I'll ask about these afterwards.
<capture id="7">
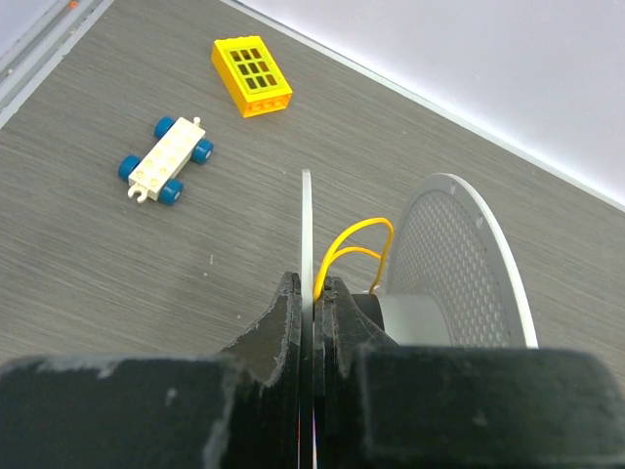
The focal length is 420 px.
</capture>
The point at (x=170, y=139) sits 0.454 meters from the camera.
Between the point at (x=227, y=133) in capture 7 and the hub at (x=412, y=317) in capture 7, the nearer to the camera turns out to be the hub at (x=412, y=317) in capture 7.
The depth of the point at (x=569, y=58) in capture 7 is 0.565 meters.
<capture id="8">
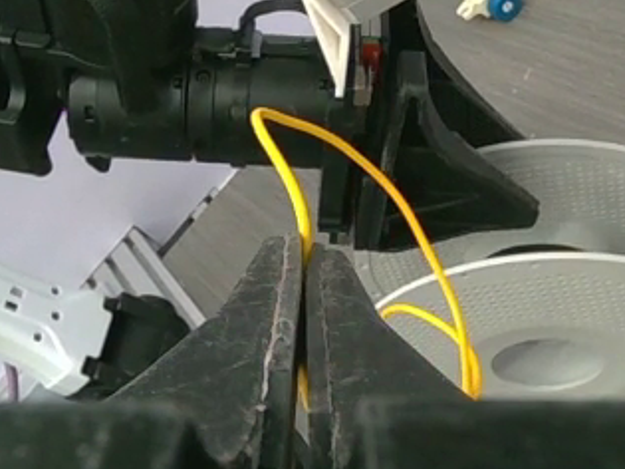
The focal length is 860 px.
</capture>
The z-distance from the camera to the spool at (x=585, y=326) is 0.395 meters.
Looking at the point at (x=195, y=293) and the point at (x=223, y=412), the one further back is the point at (x=195, y=293).
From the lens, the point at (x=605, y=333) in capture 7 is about 0.595 meters away.
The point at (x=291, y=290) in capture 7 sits 0.128 meters from the camera.
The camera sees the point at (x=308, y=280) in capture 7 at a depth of 0.124 meters.
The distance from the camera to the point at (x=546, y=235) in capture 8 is 0.417 meters.
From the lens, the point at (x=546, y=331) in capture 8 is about 0.403 meters away.
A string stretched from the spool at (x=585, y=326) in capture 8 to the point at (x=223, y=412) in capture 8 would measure 0.344 meters.
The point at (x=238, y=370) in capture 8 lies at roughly 0.090 meters from the camera.
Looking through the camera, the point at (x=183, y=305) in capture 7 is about 0.420 meters away.
